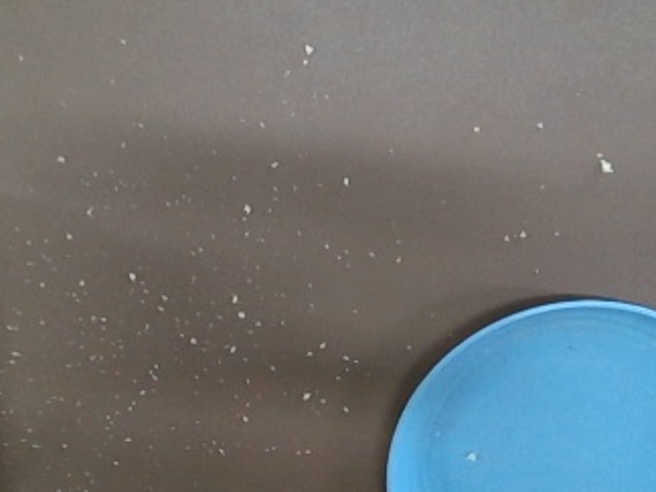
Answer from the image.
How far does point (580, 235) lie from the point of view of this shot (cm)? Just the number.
39

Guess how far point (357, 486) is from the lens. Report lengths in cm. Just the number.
43

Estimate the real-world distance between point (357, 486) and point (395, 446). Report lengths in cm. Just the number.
5

